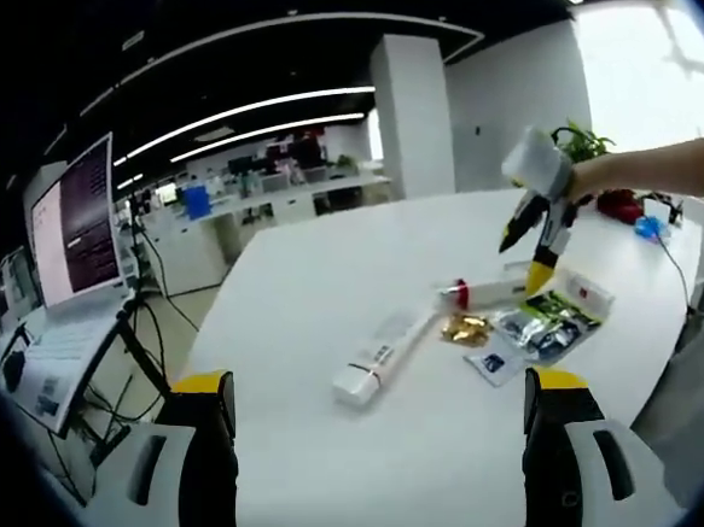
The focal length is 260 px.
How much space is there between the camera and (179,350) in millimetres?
1552

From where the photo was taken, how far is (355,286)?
1.575ft

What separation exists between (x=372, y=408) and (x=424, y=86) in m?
3.056

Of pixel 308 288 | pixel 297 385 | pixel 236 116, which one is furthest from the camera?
pixel 236 116

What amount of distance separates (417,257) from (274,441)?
462 mm

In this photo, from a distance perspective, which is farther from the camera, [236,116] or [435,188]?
[236,116]

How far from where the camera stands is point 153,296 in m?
2.507

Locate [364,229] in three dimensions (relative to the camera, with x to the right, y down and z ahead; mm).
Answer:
(39, -109, 821)

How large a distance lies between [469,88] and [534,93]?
109.1 centimetres

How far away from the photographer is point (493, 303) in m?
0.345

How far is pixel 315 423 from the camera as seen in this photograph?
0.728 feet

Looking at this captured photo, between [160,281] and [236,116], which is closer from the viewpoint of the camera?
[160,281]

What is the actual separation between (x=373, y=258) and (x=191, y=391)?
52.5 cm

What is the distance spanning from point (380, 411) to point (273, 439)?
0.378ft

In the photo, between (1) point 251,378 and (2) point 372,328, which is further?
(2) point 372,328

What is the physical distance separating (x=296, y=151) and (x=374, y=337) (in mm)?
4678

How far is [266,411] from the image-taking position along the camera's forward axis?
0.789ft

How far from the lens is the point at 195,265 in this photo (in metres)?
2.290

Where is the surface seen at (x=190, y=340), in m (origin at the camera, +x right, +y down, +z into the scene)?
(-1.285, 0.596, 1.653)

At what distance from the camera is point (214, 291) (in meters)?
2.365

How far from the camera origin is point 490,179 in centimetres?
276.8

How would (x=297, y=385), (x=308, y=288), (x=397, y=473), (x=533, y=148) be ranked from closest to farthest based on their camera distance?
(x=397, y=473), (x=533, y=148), (x=297, y=385), (x=308, y=288)

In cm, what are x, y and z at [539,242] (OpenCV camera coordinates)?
(23.5, -2.7, 25.9)
